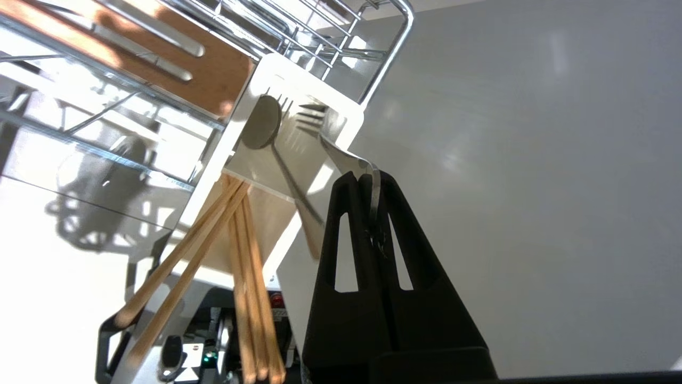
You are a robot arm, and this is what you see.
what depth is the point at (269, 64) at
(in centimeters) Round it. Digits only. 23
